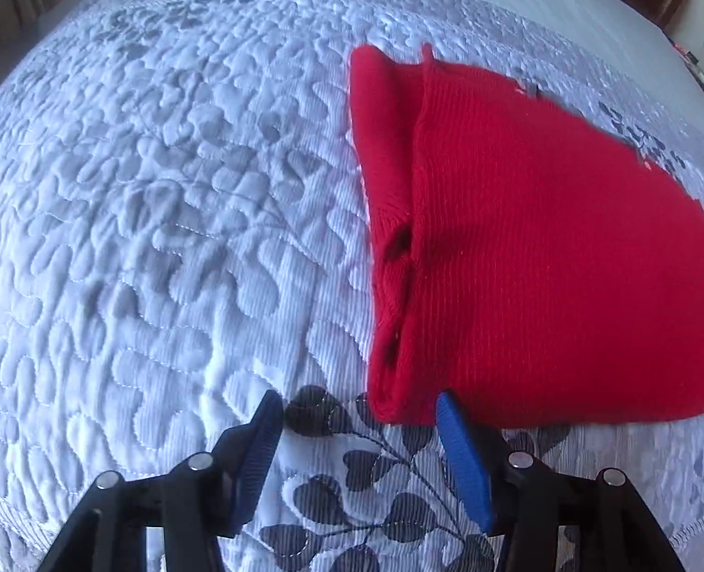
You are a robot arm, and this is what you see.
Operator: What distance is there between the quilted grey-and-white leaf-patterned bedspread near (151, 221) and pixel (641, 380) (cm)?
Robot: Estimated: 28.5 centimetres.
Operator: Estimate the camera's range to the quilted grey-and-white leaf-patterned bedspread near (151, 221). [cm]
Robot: Its depth is about 15.0 centimetres.
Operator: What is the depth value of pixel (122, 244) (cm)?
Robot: It's 14.1 centimetres away.
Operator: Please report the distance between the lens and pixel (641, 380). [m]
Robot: Roughly 0.134 metres.
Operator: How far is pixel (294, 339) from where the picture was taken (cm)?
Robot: Approximately 13.9 centimetres.
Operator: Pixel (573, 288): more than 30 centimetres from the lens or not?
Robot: nope
